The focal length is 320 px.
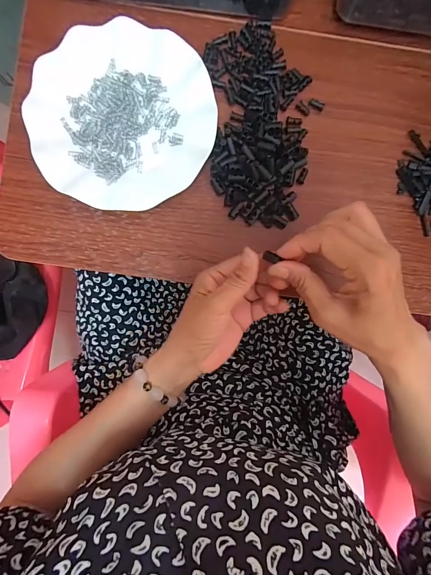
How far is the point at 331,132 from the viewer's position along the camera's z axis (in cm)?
35.2

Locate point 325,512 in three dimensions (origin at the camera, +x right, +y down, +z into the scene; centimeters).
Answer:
(7.3, 14.8, 21.0)

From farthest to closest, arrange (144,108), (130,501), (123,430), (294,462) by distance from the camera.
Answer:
(144,108), (123,430), (294,462), (130,501)

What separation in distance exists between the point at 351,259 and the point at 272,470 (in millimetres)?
161

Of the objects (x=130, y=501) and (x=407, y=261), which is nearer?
(x=130, y=501)

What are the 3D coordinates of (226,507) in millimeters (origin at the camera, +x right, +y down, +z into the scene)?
(7, 142, 207)

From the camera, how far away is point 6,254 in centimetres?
33.9

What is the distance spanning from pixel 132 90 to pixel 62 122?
3.16 inches

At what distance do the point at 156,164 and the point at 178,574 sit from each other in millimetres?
336

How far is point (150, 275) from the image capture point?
34.8 cm

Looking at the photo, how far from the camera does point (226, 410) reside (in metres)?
0.352

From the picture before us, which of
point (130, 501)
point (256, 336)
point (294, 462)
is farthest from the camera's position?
point (256, 336)

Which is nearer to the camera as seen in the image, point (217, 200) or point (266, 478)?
point (266, 478)

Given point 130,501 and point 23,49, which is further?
point 23,49

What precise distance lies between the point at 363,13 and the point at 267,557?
0.471 metres

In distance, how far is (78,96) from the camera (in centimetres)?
33.4

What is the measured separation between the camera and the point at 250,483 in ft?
0.716

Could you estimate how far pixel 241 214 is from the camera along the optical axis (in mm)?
343

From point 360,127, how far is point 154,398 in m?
0.360

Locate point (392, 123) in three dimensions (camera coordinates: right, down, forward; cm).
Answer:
(19.6, -18.1, 35.3)

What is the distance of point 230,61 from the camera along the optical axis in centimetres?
34.4

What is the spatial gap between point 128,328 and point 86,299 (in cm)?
7.2

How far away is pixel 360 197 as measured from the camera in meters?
0.356
